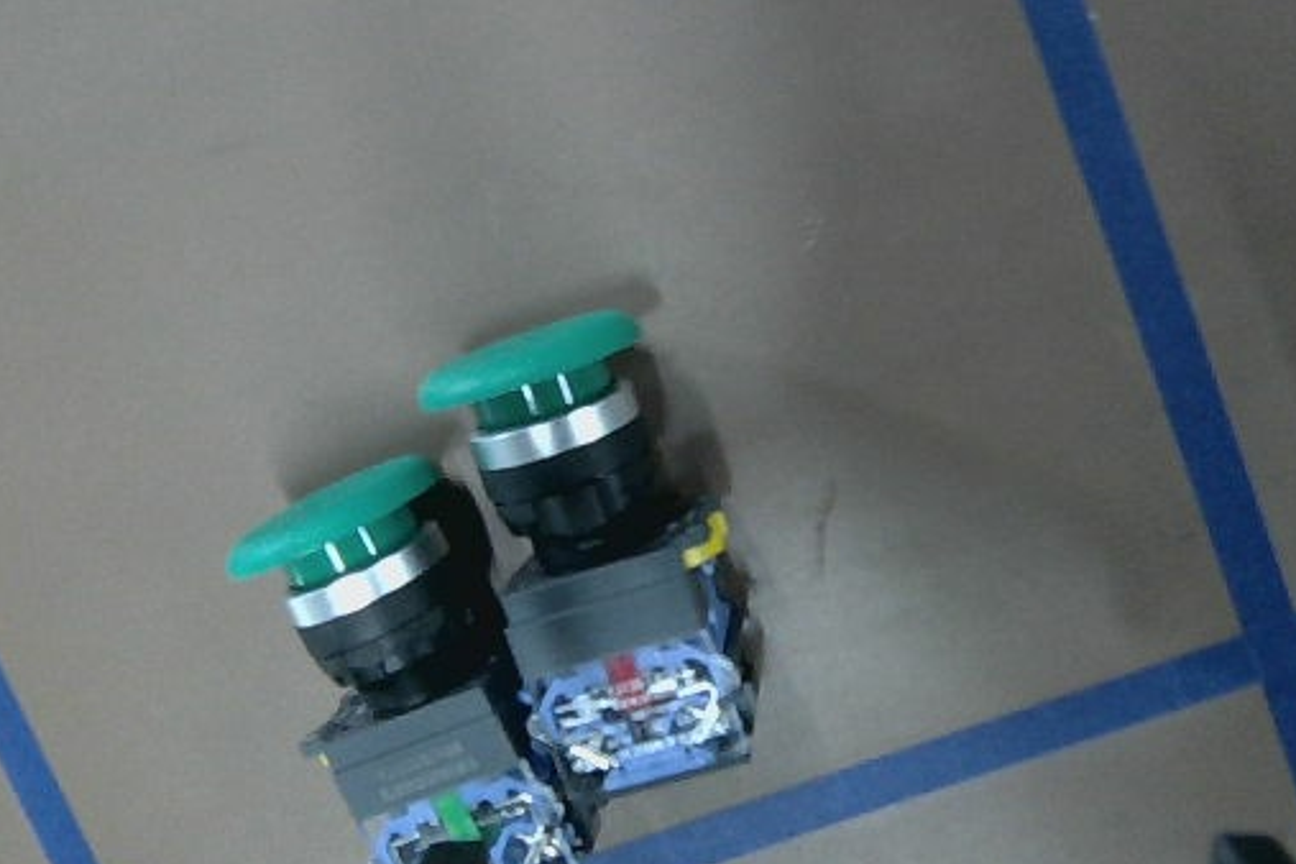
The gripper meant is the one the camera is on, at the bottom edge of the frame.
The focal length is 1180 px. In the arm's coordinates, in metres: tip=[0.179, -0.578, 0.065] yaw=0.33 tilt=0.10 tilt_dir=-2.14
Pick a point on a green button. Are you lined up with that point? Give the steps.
Green button: at (356, 520)
Where the gripper would land: (855, 672)
Error right in the image ≈ -0.081 m
Error up in the image ≈ 0.037 m
Image right, in the arm's axes = (cos(yaw), sin(yaw)) = (cos(0.33), sin(0.33)) = (0.946, 0.324)
Image up, in the arm's axes = (-sin(yaw), cos(yaw)) = (-0.324, 0.946)
Move = error right × image right + error up × image up = -0.081 × (0.946, 0.324) + 0.037 × (-0.324, 0.946) = (-0.089, 0.009) m
Goal = tip + move = (0.179, -0.578) + (-0.089, 0.009) = (0.090, -0.569) m
Distance to move = √((-0.089)² + 0.009²) = 0.089 m
Lined up (within 0.02 m)? 0.089 ≥ 0.02, so no
